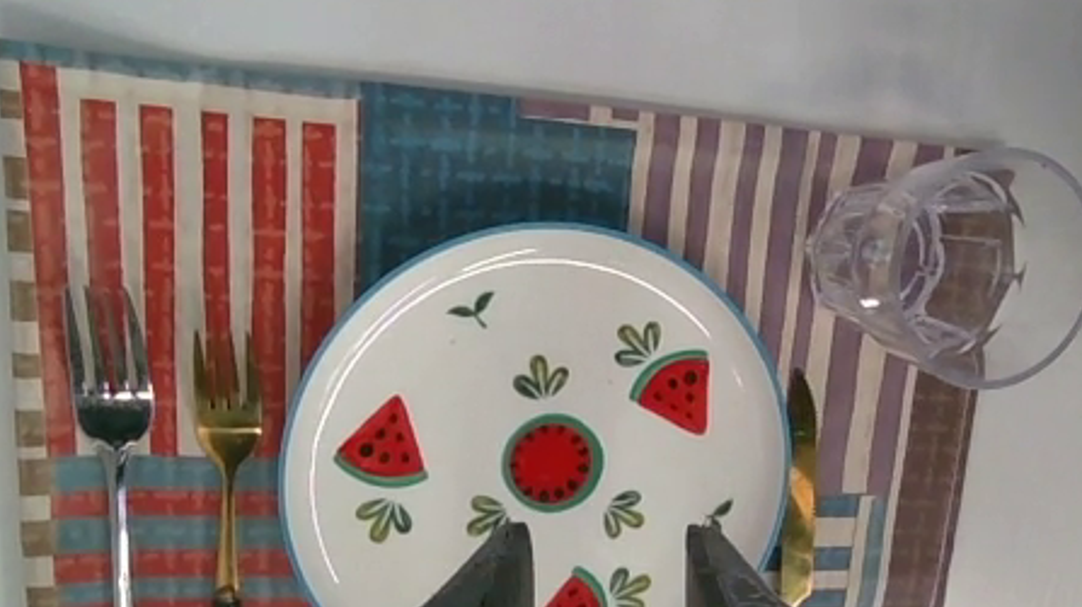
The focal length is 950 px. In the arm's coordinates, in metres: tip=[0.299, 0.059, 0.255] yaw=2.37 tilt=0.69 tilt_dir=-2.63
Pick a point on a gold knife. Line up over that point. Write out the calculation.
Gold knife: pixel (797, 562)
Spot straight below the gripper: (478, 354)
Offset right in the image ≈ 0.143 m
Offset up in the image ≈ -0.102 m
Image right, in the arm's axes = (cos(yaw), sin(yaw)) = (cos(2.37), sin(2.37)) = (-0.717, 0.697)
Image up, in the arm's axes = (-sin(yaw), cos(yaw)) = (-0.697, -0.717)
Move = offset right × image right + offset up × image up = 0.143 × (-0.717, 0.697) + (-0.102) × (-0.697, -0.717) = (-0.031, 0.173) m
Goal = tip + move = (0.299, 0.059) + (-0.031, 0.173) = (0.268, 0.232) m
Distance to move = √((-0.031)² + 0.173²) = 0.176 m
Lined up before moving (within 0.02 m)? 0.176 ≥ 0.02, so no
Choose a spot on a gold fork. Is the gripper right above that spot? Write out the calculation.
Gold fork: pixel (228, 414)
Spot straight below the gripper: (478, 354)
Offset right in the image ≈ -0.094 m
Offset up in the image ≈ -0.019 m
Image right, in the arm's axes = (cos(yaw), sin(yaw)) = (cos(2.37), sin(2.37)) = (-0.717, 0.697)
Image up, in the arm's axes = (-sin(yaw), cos(yaw)) = (-0.697, -0.717)
Move = offset right × image right + offset up × image up = -0.094 × (-0.717, 0.697) + (-0.019) × (-0.697, -0.717) = (0.081, -0.052) m
Goal = tip + move = (0.299, 0.059) + (0.081, -0.052) = (0.380, 0.007) m
Distance to move = √(0.081² + (-0.052)²) = 0.096 m
Lined up (within 0.02 m)? 0.096 ≥ 0.02, so no
